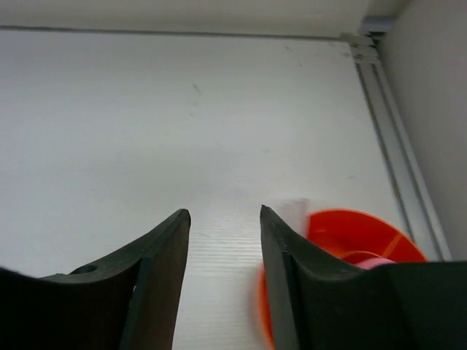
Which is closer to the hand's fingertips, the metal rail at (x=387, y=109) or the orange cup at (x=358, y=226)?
orange cup
